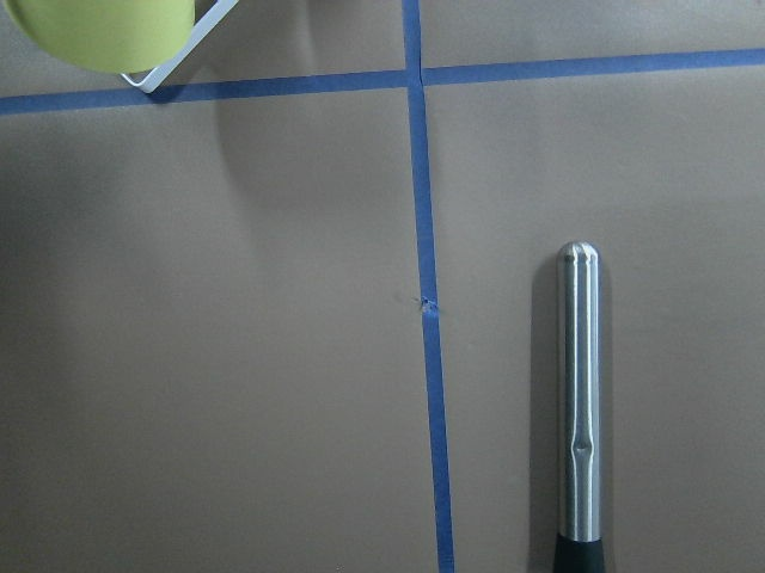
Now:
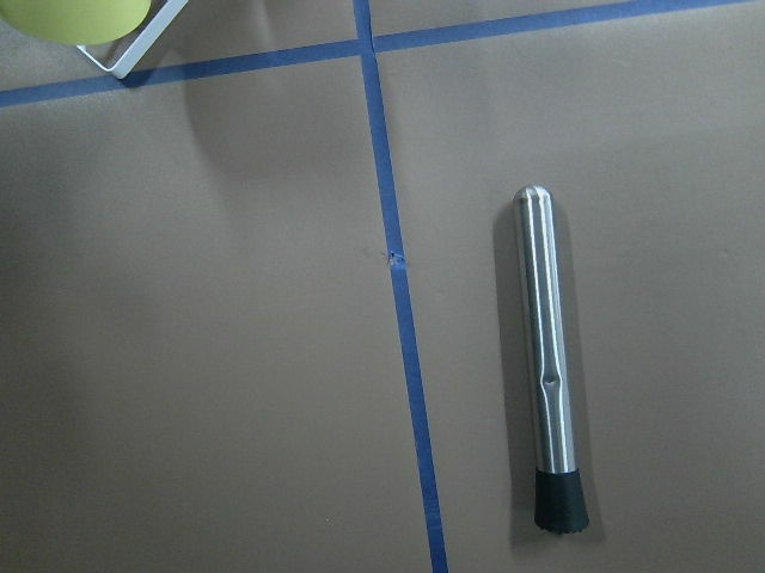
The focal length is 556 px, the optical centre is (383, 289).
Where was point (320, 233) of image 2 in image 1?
[351, 273]
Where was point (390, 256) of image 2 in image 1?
[423, 302]
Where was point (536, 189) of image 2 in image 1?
[583, 246]
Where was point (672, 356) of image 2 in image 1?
[705, 425]
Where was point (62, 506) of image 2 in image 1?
[61, 539]
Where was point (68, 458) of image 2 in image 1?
[70, 491]
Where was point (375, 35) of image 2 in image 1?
[425, 66]
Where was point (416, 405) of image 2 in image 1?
[438, 458]
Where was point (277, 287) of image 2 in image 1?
[302, 326]
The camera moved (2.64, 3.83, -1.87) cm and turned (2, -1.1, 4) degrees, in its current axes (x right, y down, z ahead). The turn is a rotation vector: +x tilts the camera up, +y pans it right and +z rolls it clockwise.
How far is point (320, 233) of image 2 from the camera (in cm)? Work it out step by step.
In image 1: (351, 273)
Lens distortion: small
With the camera's turn undone = (351, 273) rotated by (-2, 1.1, -4) degrees = (361, 294)
Disparity in y = 294 - 233 = 61 px
Pixels from centre = 294 - 289 = 5 px
Depth = (focal length × move down - pixels from centre × move ahead) / disparity = (556 × 3.83 - 5 × (-1.87)) / 61 = (2129.48 - (-9.35)) / 61 = 2138.83 / 61 = 35.1 cm
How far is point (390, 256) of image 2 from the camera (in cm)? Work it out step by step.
In image 1: (423, 302)
Lens distortion: small
With the camera's turn undone = (423, 302) rotated by (-2, 1.1, -4) degrees = (435, 318)
Disparity in y = 318 - 256 = 62 px
Pixels from centre = 318 - 289 = 29 px
Depth = (focal length × move down - pixels from centre × move ahead) / disparity = (556 × 3.83 - 29 × (-1.87)) / 62 = (2129.48 - (-54.23)) / 62 = 2183.71 / 62 = 35.2 cm
